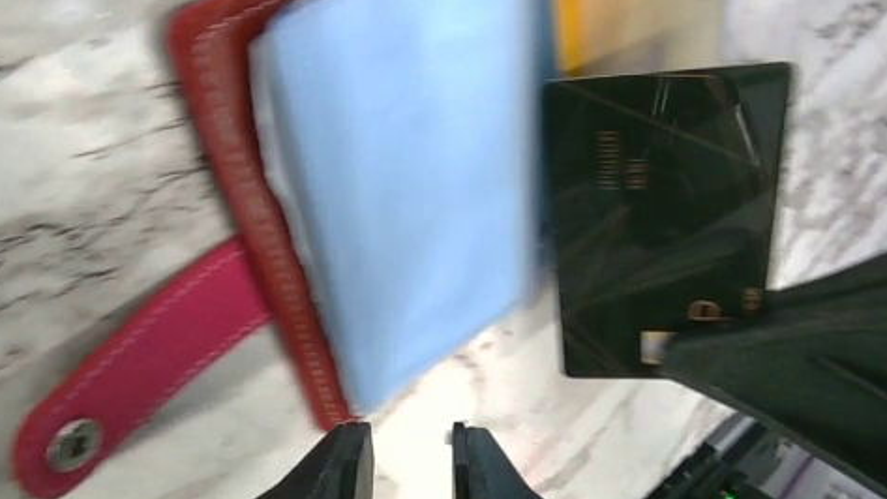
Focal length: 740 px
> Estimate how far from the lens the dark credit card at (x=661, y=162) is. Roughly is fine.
7 in
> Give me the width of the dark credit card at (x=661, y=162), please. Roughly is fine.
2 in
